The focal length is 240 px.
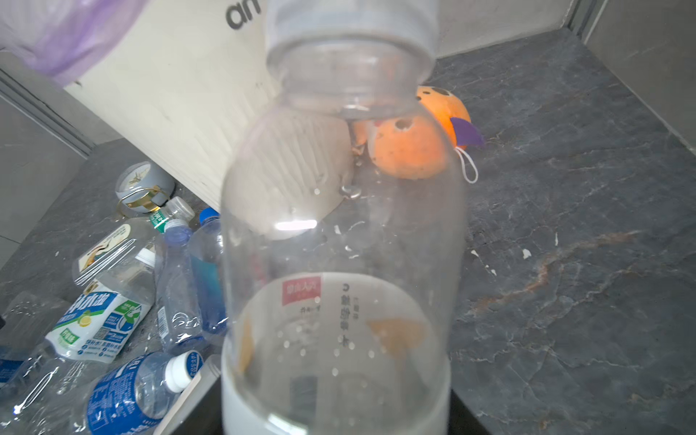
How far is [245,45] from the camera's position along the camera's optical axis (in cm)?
15.8

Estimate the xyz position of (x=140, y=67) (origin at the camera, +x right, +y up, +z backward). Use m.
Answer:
(-0.115, 0.084, -0.145)

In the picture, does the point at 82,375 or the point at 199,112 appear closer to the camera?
the point at 199,112

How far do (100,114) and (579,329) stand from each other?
42.1 centimetres

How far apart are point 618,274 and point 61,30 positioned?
43.5 centimetres

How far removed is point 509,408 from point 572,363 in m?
0.063

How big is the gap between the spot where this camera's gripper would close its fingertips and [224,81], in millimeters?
170

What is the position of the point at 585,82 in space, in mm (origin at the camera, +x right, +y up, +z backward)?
(356, 177, -342)

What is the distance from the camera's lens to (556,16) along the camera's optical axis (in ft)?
1.427

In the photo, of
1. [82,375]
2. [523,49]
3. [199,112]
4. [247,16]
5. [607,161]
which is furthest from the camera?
[523,49]

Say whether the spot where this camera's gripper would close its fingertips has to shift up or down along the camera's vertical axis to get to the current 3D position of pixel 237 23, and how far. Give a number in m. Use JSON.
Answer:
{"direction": "up", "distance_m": 0.161}

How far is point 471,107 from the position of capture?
14.80 inches

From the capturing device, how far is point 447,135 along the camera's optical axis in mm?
252

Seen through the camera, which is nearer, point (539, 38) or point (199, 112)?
point (199, 112)

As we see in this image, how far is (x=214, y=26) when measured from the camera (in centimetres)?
14.3

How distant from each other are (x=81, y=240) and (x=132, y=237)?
0.788ft

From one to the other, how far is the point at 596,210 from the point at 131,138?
45.1 centimetres

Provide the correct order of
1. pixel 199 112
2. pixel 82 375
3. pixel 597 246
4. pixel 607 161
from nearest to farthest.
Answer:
pixel 199 112
pixel 597 246
pixel 607 161
pixel 82 375

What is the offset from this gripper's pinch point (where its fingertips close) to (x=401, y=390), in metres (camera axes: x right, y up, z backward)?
(0.018, 0.012, 0.037)

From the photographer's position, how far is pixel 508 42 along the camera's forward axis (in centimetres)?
43.1

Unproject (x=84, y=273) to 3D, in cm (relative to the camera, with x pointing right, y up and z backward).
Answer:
(-33.6, -7.0, -33.0)

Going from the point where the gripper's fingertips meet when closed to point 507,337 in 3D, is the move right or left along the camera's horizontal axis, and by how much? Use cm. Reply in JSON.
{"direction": "right", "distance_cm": 16.0}

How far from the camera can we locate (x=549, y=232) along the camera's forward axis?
25.5 centimetres

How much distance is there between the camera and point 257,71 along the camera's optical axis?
17.2cm

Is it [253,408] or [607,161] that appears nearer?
[253,408]

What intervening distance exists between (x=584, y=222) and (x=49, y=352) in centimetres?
59.4

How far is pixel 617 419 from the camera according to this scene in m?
0.179
